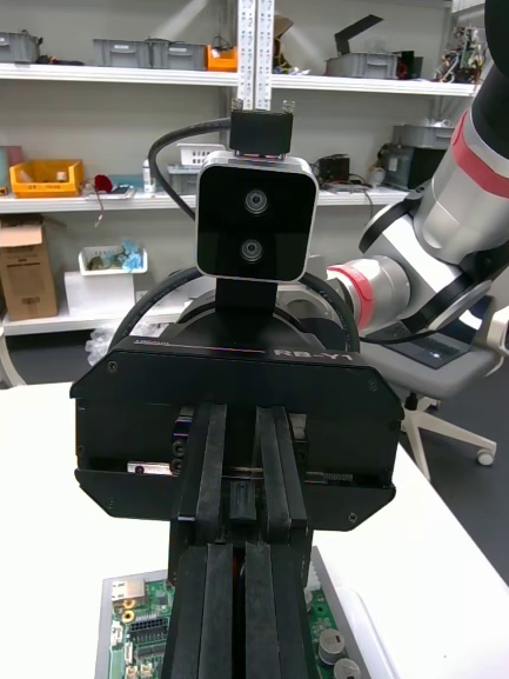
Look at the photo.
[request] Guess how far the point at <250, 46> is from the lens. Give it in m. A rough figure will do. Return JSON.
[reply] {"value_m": 2.3}
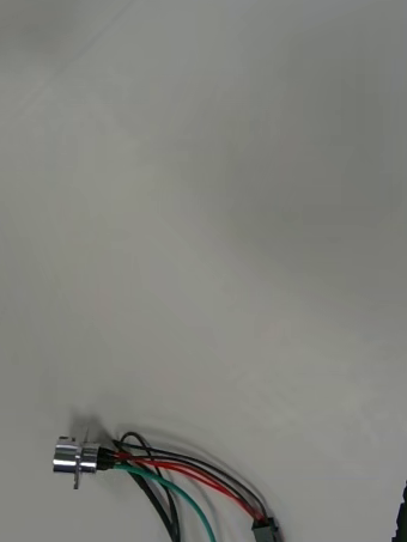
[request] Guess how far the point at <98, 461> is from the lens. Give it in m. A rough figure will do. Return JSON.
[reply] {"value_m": 0.3}
